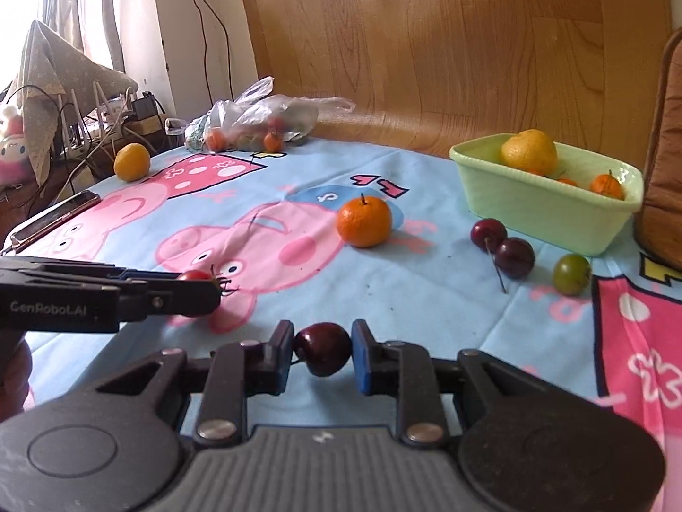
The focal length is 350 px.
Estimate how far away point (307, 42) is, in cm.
57.3
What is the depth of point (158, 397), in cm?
6.4
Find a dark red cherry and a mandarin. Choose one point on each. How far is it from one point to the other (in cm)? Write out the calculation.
Dark red cherry: at (322, 348), depth ~ 13.4 cm
Mandarin: at (363, 221), depth ~ 25.0 cm
Gap in the image plane ~ 6.5 cm
Depth gap = 25.0 - 13.4 = 11.6 cm
Total distance = sqrt(gap in the image plane**2 + depth gap**2) = sqrt(6.5**2 + 11.6**2) = 13.3 cm
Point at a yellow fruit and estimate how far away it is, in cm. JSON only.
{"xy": [529, 152], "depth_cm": 29.3}
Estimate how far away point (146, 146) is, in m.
0.747
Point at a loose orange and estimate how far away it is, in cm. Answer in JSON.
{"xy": [132, 162], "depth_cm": 50.3}
